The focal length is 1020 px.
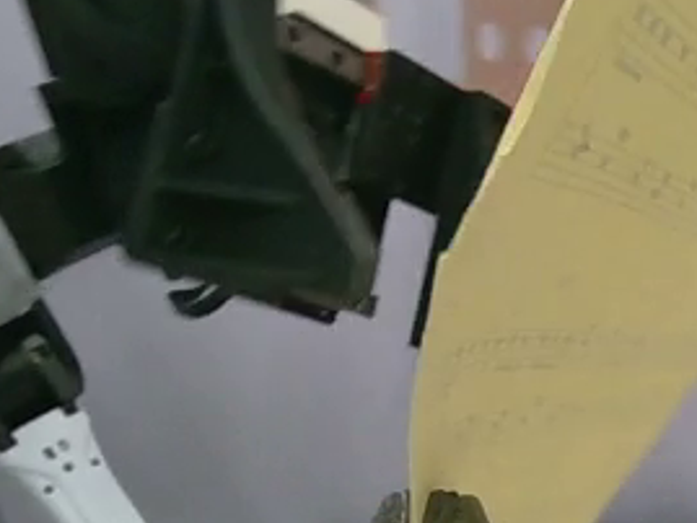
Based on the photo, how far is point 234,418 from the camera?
2.997 feet

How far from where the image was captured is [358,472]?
931 mm

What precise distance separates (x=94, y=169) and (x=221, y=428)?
19.76 inches

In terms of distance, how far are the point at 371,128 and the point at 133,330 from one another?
1.810ft

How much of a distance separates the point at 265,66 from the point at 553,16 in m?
0.25

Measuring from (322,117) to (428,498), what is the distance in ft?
0.84

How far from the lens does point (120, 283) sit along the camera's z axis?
0.86 metres

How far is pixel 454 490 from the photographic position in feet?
0.46

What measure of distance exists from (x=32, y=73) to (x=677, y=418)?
1.969ft

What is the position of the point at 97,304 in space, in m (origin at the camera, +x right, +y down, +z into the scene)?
(-0.204, 0.037, 0.871)

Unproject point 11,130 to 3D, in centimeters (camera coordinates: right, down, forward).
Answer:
(-24.9, -9.5, 81.5)

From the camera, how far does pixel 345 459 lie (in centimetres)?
92.7

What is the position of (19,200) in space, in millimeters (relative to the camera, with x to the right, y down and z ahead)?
(-143, -25, 473)

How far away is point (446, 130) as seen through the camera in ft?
1.29

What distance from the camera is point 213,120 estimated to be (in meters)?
0.32

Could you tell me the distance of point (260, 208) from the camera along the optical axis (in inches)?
11.80

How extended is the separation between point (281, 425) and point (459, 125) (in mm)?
566

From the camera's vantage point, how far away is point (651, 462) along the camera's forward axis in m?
0.90
